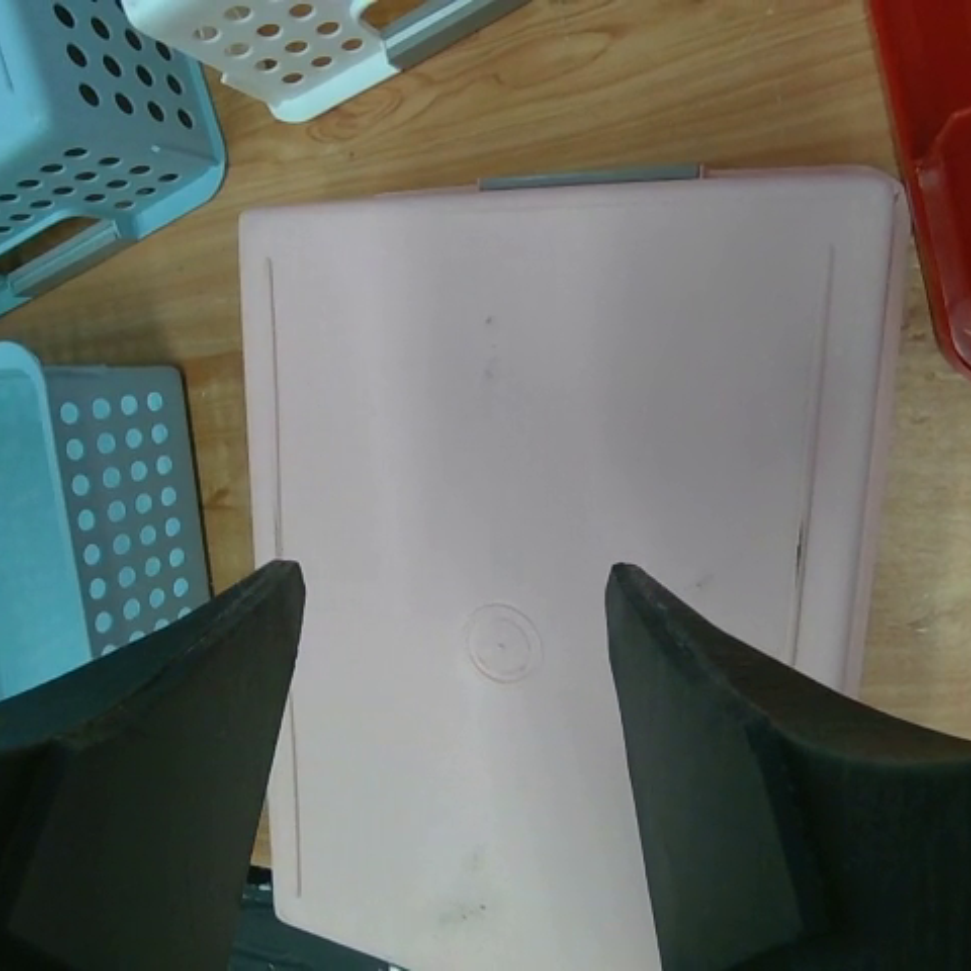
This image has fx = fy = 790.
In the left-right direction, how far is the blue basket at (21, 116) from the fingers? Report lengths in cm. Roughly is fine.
left by 16cm

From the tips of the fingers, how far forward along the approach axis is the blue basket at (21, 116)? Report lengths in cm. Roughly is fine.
approximately 20cm

